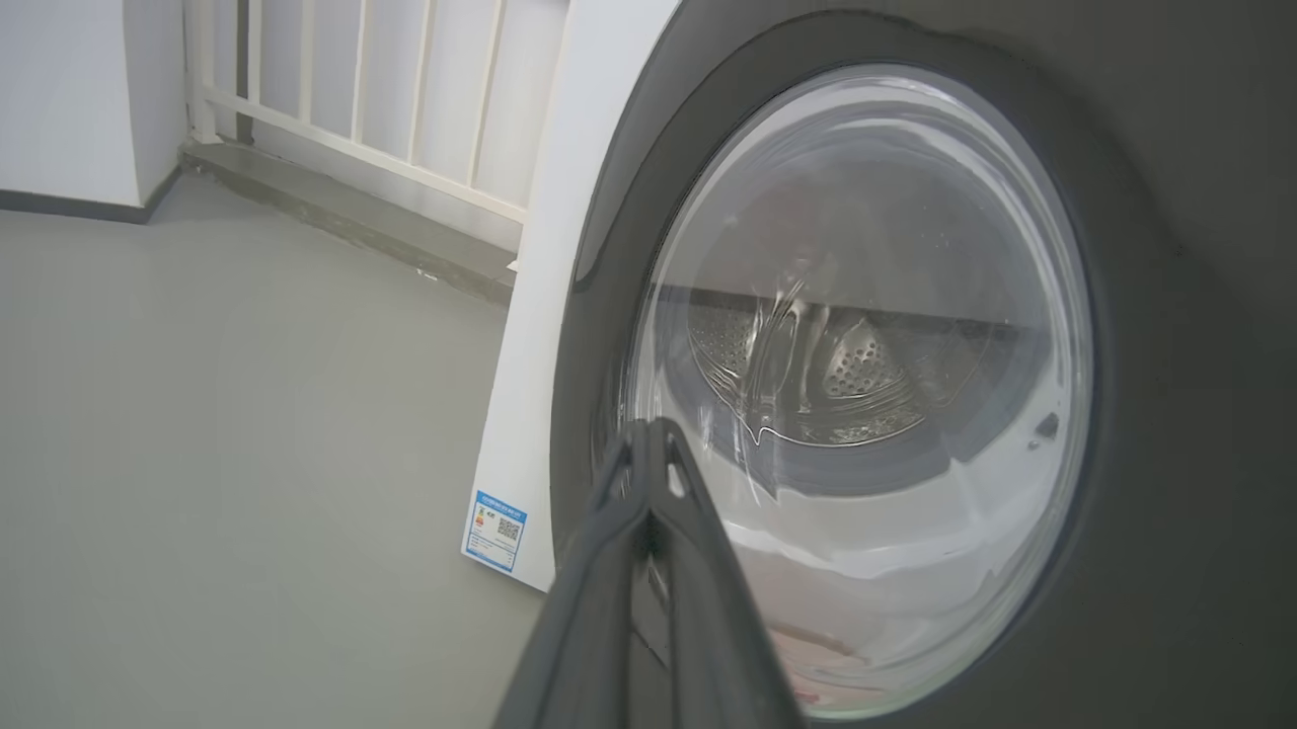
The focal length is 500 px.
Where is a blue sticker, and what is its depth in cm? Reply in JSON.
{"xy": [497, 528], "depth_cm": 60.2}
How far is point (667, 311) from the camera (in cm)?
45.3
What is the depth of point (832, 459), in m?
0.501
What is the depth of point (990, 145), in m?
0.344
